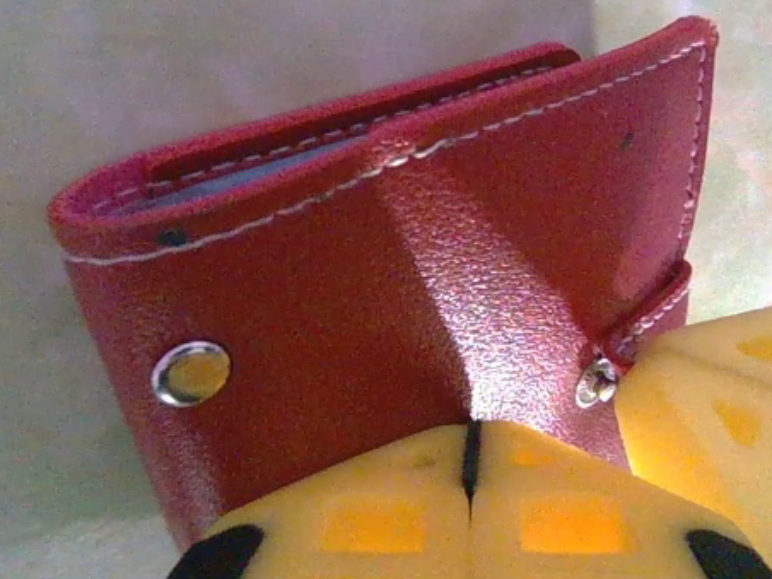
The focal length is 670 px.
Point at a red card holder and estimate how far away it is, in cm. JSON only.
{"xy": [415, 257], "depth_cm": 7.1}
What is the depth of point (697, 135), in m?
0.096
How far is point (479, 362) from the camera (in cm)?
8.4
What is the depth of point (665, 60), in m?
0.085
